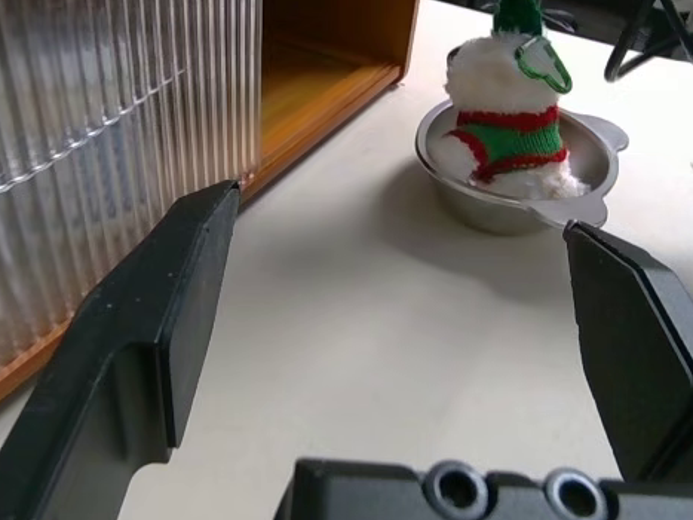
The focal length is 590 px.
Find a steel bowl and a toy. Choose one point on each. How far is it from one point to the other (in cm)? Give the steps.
Steel bowl: pixel (595, 140), depth ~ 36.1 cm
Toy: pixel (506, 83), depth ~ 32.2 cm
Gap in the image plane ~ 7.0 cm
Depth gap = 36.1 - 32.2 = 3.9 cm
Total distance = sqrt(gap in the image plane**2 + depth gap**2) = sqrt(7.0**2 + 3.9**2) = 8.0 cm
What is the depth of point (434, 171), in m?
0.325
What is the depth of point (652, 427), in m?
0.077
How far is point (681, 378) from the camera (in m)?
0.071
